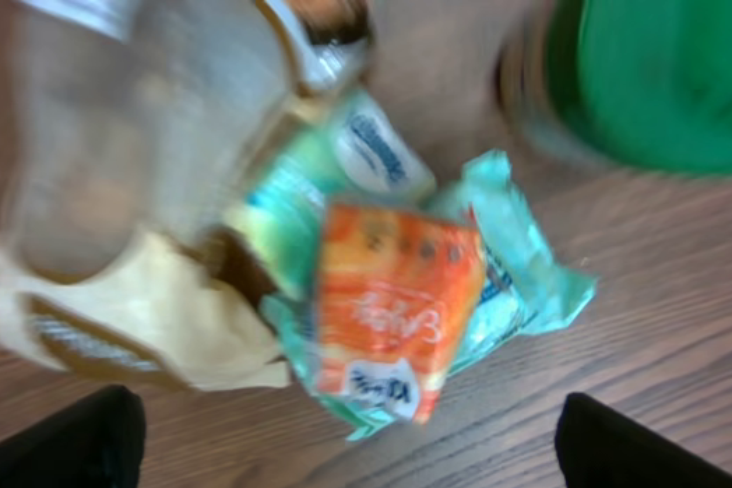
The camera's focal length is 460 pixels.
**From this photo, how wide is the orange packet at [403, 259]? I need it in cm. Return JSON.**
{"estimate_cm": 4.9}

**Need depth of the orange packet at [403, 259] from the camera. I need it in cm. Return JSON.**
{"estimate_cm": 14.3}

